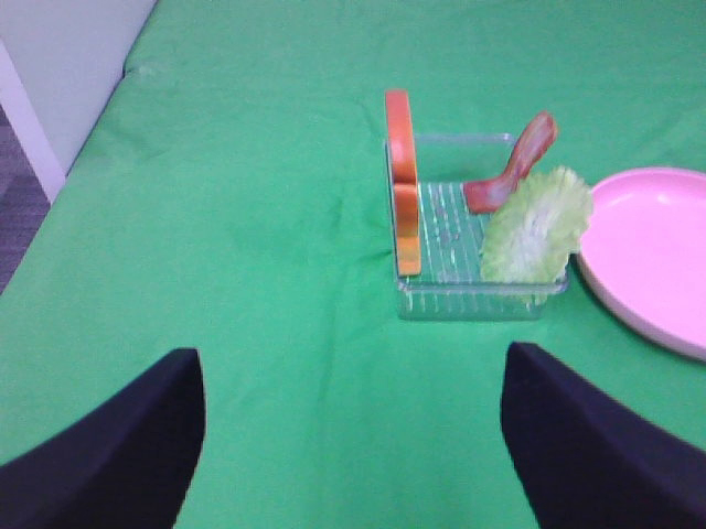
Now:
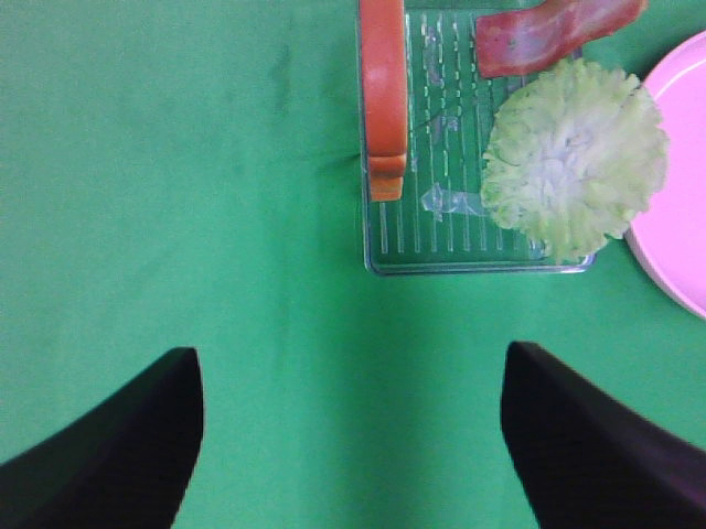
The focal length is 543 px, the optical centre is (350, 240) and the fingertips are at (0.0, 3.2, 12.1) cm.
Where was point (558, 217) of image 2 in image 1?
[538, 269]
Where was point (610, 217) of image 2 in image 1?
[568, 243]
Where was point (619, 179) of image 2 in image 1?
[567, 222]
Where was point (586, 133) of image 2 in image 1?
[542, 211]
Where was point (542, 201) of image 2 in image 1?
[526, 268]
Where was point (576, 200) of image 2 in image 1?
[546, 250]
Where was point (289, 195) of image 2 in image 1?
[339, 273]
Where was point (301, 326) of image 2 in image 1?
[345, 351]
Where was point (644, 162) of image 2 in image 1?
[580, 206]
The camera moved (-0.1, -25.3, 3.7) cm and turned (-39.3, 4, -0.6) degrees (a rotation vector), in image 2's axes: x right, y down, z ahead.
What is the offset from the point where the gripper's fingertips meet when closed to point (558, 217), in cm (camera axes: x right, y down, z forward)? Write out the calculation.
Match in image 1: (538, 269)
Lens distortion: small
With the camera's turn undone = (538, 269) rotated by (39.3, -4, 0.6) degrees = (535, -151)
Parallax in y = -151 - 217 = -368 px
Pixels from centre = -151 - 240 = -391 px
Depth = (focal length * move down - pixels from centre * move ahead) / parallax = (543 * (-25.3) - (-391) * 3.7) / (-368) = (-13737.9 - (-1446.7)) / (-368) = -12291.2 / (-368) = 33.4 cm
Right of the camera = (x - centre x) * depth / focal length = (558 - 350) * 33.4 / 543 = 12.8 cm
Down from the camera = (y - centre y) * depth / focal length = (217 - 240) * 33.4 / 543 = -1.4 cm
From the fingertips = (right, down, depth) - fingertips = (12.8, -1.4, 33.4) - (0.0, 3.2, 12.1) = (12.8, -4.6, 21.3) cm
If I closed now, would that point be between the fingertips? no
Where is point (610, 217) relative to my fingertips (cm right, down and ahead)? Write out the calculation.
Match in image 1: (568, 243)
Lens distortion: small
With the camera's turn undone = (568, 243) rotated by (39.3, -4, 0.6) degrees = (580, -189)
Parallax in y = -189 - 217 = -406 px
Pixels from centre = -189 - 240 = -429 px
Depth = (focal length * move down - pixels from centre * move ahead) / parallax = (543 * (-25.3) - (-429) * 3.7) / (-406) = (-13737.9 - (-1587.3)) / (-406) = -12150.6 / (-406) = 29.9 cm
Right of the camera ≈ 14.1 cm
Down from the camera ≈ -1.2 cm
From the fingertips = (right, down, depth) - fingertips = (14.1, -1.2, 29.9) - (0.0, 3.2, 12.1) = (14.1, -4.4, 17.8) cm
If I closed now, would that point be between the fingertips? no
